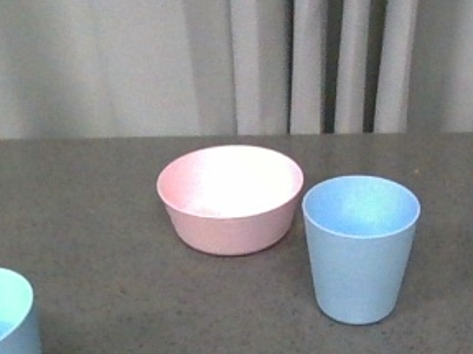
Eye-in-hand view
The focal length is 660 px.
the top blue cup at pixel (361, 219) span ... 103 mm
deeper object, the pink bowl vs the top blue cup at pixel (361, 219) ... the pink bowl
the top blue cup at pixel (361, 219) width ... 64 mm
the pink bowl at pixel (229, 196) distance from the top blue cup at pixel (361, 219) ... 166 mm
